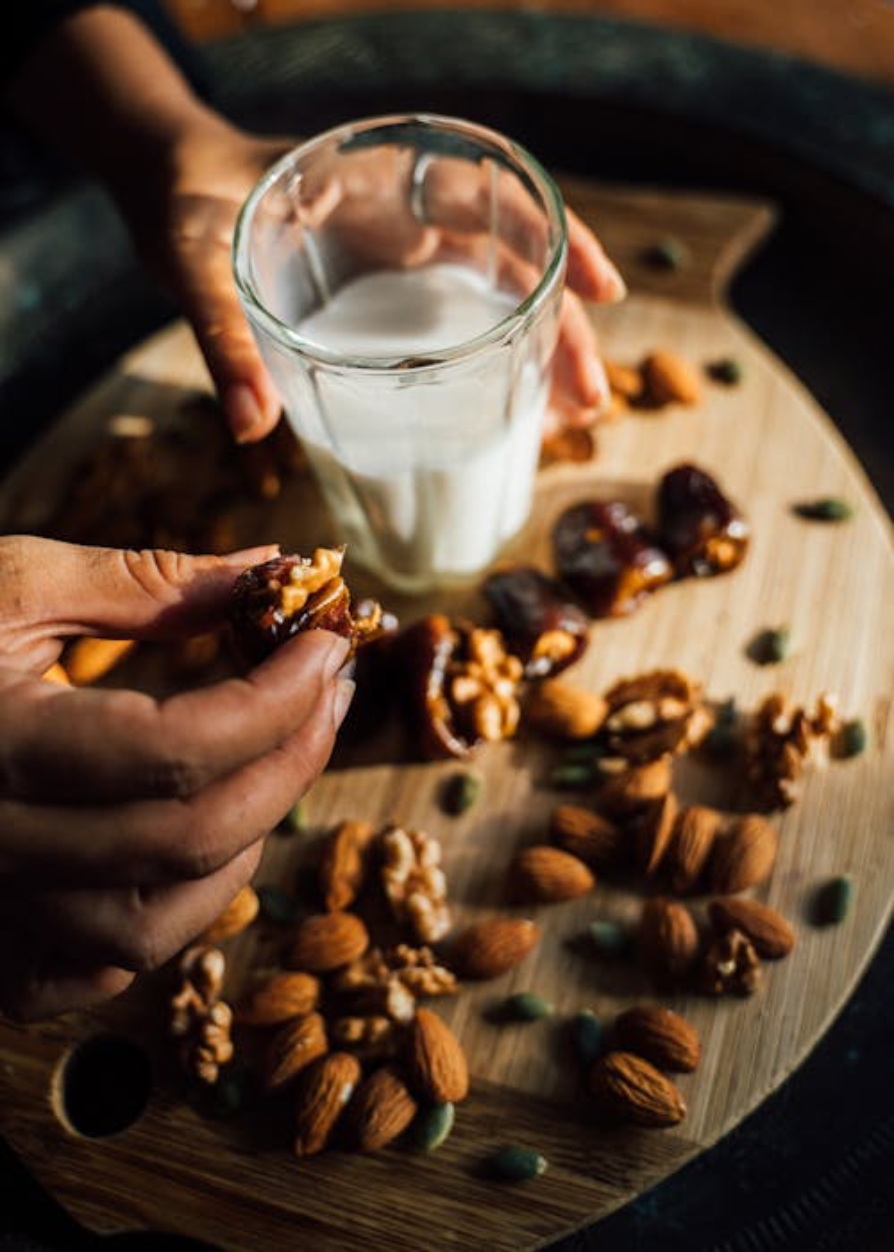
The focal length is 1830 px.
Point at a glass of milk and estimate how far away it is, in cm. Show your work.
Position in the image: (410, 331)
Edge pixels: (388, 117), (438, 585)
Size in the image = sqrt((438 - 388)**2 + (585 - 117)**2) = 471 px
Real size ~ 11.6 cm
Distance from the camera = focal length * real size / size in the image = 1830 * 11.6 / 471 = 45.1 cm
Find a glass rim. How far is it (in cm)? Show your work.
Position in the image: (430, 356)
Edge pixels: (236, 278), (565, 217)
Size in the image = sqrt((565 - 236)**2 + (278 - 217)**2) = 335 px
Real size ~ 7.5 cm
Distance from the camera = focal length * real size / size in the image = 1830 * 7.5 / 335 = 41.0 cm
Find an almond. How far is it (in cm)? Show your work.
Position in the image: (324, 1100)
Edge pixels: (299, 1156), (344, 1052)
Size in the image = sqrt((344 - 299)**2 + (1156 - 1052)**2) = 113 px
Real size ~ 2.5 cm
Distance from the camera = focal length * real size / size in the image = 1830 * 2.5 / 113 = 40.5 cm
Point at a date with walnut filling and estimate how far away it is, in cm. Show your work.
Position in the image: (299, 603)
Edge pixels: (231, 607), (379, 605)
Size in the image = sqrt((379 - 231)**2 + (607 - 605)**2) = 148 px
Real size ~ 3.0 cm
Distance from the camera = focal length * real size / size in the image = 1830 * 3.0 / 148 = 37.1 cm
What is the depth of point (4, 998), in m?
0.39
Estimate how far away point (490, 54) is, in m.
0.58
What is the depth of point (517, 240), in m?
0.46
